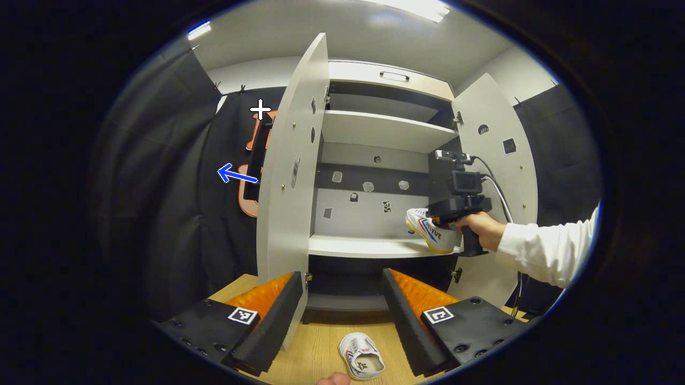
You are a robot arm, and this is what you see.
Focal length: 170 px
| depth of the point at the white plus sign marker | 84 centimetres |
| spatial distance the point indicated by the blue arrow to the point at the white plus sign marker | 49 centimetres |
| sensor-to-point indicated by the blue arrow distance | 77 centimetres |
